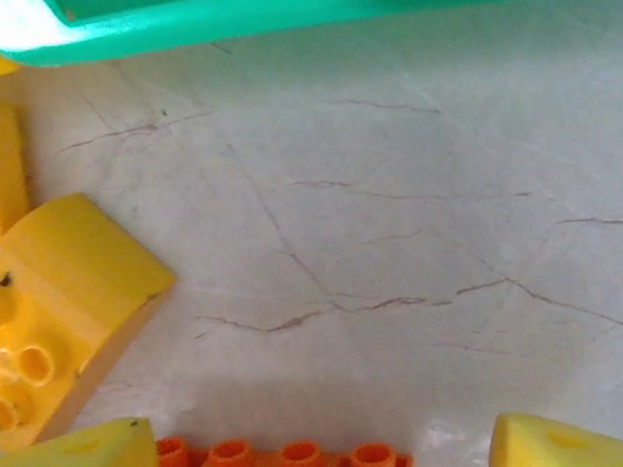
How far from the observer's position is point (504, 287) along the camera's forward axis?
10.7 centimetres

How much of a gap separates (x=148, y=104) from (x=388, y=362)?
7.7cm

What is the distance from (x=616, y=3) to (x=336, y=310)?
7.9 cm

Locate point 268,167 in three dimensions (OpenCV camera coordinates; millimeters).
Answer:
(-9, -14, 114)

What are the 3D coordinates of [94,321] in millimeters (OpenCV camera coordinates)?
(-45, 18, 109)

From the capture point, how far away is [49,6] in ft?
0.25

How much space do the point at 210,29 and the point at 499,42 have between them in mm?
55

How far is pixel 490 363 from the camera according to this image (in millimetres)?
110

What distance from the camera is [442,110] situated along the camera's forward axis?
0.10 meters

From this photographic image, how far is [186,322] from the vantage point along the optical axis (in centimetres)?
12.4

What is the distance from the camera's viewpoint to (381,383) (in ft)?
0.38

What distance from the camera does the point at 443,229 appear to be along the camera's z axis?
0.355ft

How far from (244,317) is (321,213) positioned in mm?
30

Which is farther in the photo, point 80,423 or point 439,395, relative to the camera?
point 80,423

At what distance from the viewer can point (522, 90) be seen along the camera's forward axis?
101mm

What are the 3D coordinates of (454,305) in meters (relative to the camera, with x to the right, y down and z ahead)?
(0.030, 0.015, 0.110)

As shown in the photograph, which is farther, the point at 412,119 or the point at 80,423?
the point at 80,423

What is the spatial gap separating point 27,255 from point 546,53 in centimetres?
11.1

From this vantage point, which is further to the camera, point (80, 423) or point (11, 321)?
point (80, 423)

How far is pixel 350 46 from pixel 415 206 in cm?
3.5

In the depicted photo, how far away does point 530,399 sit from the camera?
0.359 feet
